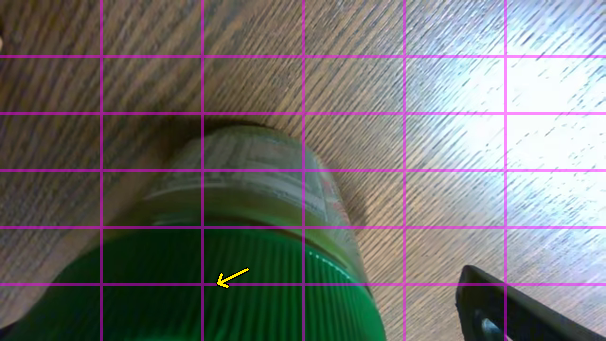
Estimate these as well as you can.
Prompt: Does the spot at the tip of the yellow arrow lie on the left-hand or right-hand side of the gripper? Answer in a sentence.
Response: From the hand's current position, the spot at the tip of the yellow arrow is to the left.

